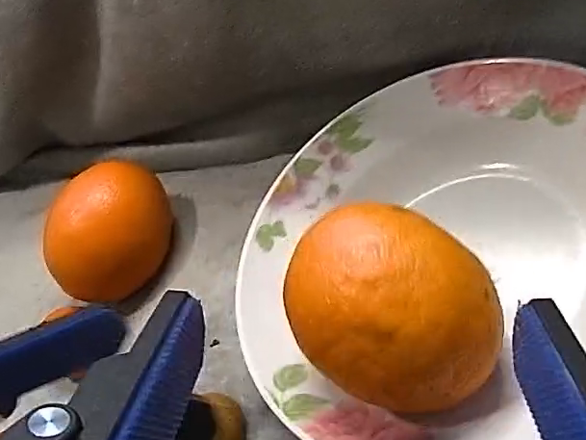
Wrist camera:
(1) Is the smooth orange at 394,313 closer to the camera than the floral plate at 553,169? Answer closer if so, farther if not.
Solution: closer
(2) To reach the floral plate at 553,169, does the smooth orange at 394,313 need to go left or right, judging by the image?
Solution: right
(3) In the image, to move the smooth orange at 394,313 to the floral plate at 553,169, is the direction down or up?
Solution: up
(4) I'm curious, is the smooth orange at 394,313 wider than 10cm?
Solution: no
